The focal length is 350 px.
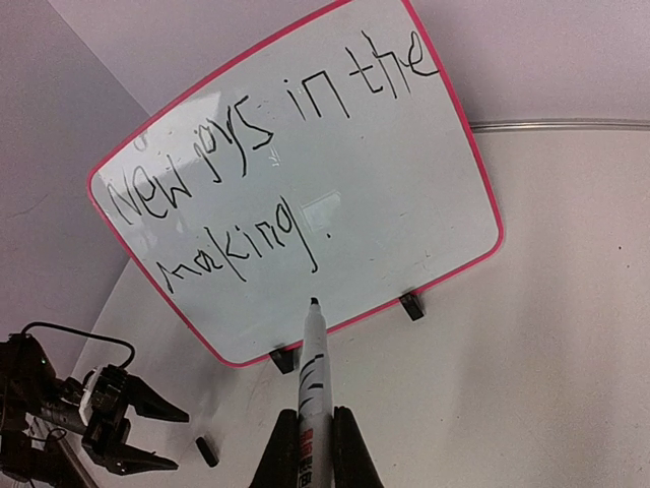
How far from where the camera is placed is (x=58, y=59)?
1.894 feet

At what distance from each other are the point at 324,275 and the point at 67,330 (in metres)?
0.67

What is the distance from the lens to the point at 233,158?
0.29 meters

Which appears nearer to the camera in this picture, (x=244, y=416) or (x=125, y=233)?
(x=125, y=233)

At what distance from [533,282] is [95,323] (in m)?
0.86

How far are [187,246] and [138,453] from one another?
0.761 feet

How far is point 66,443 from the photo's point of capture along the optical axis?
49.7 cm

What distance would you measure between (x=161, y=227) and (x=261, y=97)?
15.5 cm

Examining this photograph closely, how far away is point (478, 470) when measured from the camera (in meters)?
0.24

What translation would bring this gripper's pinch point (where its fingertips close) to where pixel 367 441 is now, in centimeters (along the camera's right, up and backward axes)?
(4.7, -14.0, -20.9)

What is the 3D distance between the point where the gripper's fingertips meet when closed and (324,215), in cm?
23.2

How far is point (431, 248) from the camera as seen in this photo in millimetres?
325

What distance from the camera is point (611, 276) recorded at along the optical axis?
265mm

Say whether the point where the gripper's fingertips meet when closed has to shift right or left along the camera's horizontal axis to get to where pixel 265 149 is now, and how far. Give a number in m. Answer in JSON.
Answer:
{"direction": "left", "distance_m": 0.045}

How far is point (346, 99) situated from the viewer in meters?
0.26

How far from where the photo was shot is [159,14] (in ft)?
1.70

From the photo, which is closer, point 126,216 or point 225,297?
point 126,216

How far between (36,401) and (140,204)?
0.807 feet

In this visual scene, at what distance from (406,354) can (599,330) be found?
0.650ft

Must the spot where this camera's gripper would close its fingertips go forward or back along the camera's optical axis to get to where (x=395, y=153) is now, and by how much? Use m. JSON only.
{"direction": "forward", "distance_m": 0.189}

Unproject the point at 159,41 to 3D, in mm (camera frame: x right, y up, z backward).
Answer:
(-318, 413, -577)

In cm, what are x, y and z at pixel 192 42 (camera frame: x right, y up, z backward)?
(-23.7, 38.6, -56.0)

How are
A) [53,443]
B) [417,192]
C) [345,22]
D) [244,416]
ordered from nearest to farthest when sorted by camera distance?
[345,22] → [417,192] → [244,416] → [53,443]

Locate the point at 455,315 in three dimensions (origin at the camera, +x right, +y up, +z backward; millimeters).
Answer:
(142, -72, -336)

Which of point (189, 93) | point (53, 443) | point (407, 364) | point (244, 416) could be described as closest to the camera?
point (189, 93)

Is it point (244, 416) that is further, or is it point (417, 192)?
point (244, 416)

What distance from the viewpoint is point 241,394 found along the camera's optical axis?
0.40m
